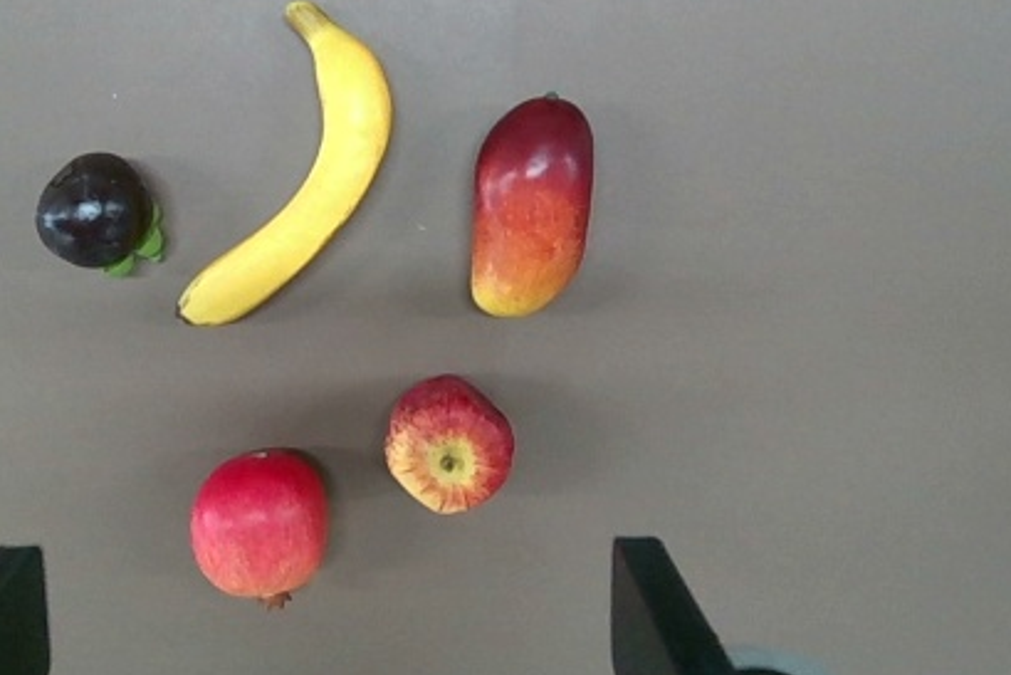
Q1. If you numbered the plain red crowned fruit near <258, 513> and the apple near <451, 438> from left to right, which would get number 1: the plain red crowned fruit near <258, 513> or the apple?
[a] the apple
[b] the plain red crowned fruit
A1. b

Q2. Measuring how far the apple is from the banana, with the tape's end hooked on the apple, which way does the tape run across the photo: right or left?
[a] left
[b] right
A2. a

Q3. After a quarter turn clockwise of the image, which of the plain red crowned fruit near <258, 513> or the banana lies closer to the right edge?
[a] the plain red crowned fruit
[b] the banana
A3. b

